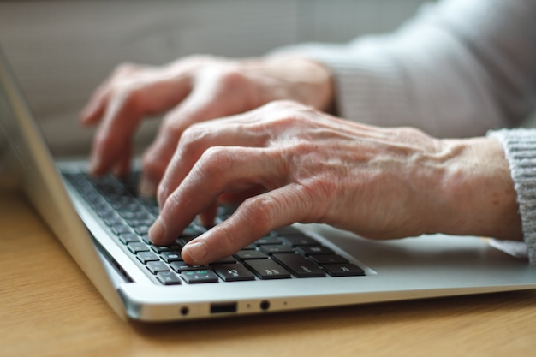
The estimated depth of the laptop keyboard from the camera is 58.1 cm.
